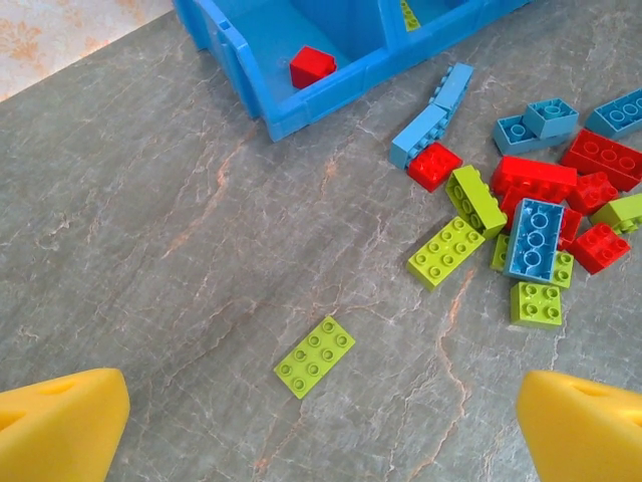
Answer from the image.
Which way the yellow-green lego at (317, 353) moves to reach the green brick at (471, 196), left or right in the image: right.
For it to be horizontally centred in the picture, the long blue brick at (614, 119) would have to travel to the left.
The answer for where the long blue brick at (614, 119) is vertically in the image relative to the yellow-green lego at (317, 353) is up.
